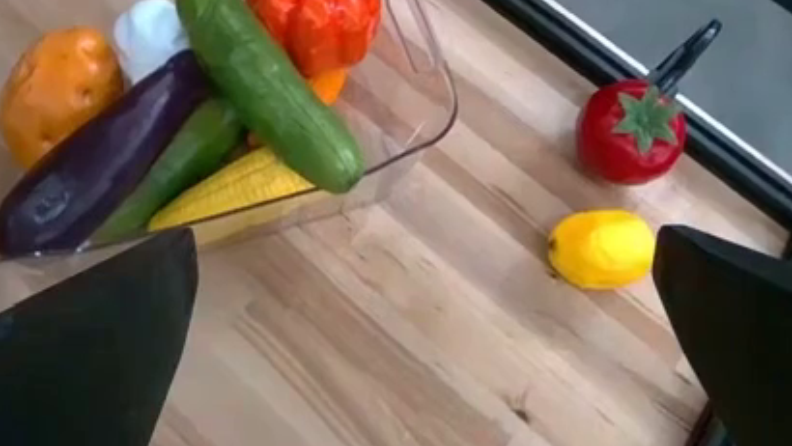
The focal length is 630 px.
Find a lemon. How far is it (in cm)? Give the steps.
Location: (601, 242)
Edge pixels: (601, 211), (601, 288)
Size in pixels = 288 − 211 = 77 px
Real size ≈ 4.7 cm
Depth = focal length × real size ÷ size in pixels = 630 × 4.7 ÷ 77 = 38.5 cm
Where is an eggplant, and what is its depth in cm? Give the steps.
Location: (82, 180)
Edge pixels: (75, 132), (132, 189)
Size in pixels = √((132 − 75)² + (189 − 132)²) = 81 px
Real size ≈ 4.1 cm
Depth = focal length × real size ÷ size in pixels = 630 × 4.1 ÷ 81 = 31.9 cm
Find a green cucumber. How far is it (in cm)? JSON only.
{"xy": [209, 134], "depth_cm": 37.8}
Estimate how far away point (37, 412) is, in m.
0.06
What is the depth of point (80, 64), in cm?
36.2
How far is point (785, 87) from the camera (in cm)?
159.9
